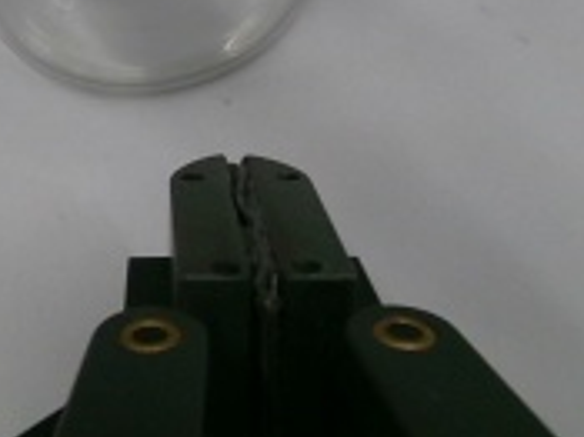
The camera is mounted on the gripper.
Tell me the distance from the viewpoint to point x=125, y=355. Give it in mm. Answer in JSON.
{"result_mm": 67}

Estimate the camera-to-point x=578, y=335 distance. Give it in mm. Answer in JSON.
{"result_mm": 144}

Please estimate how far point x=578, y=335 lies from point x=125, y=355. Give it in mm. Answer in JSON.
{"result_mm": 102}

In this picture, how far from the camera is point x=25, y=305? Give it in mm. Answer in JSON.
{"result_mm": 134}

